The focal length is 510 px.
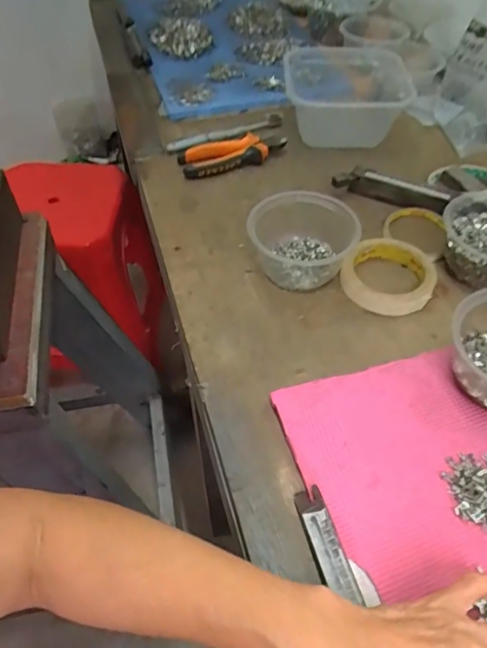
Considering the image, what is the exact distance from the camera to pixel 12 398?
50.7cm

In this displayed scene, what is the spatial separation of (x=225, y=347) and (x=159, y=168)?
0.296 m

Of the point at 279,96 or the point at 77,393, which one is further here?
the point at 77,393

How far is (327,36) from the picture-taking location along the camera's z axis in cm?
91.3

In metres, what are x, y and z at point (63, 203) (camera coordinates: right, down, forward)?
(-0.364, -0.243, 1.027)

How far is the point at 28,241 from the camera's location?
2.034 feet

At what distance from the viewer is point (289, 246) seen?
1.886 ft

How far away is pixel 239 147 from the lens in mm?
676

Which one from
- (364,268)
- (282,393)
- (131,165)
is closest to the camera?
(282,393)

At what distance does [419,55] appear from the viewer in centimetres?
85.9

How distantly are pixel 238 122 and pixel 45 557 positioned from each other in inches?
24.76

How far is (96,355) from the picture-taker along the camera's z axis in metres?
0.937

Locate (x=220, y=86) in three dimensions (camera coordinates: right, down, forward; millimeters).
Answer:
(-37, -379, 812)

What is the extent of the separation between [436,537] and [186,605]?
195 millimetres

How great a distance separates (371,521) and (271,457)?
0.092 m

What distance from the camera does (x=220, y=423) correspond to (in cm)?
44.5

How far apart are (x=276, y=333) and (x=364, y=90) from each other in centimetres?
50.6

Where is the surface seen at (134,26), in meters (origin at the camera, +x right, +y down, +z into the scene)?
(-0.181, -0.493, 0.844)

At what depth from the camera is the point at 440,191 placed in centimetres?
61.2

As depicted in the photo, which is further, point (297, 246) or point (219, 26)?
point (219, 26)

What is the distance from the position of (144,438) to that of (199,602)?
0.920 m

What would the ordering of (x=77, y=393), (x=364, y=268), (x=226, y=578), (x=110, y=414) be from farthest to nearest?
1. (x=110, y=414)
2. (x=77, y=393)
3. (x=364, y=268)
4. (x=226, y=578)

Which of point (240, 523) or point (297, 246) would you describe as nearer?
point (240, 523)
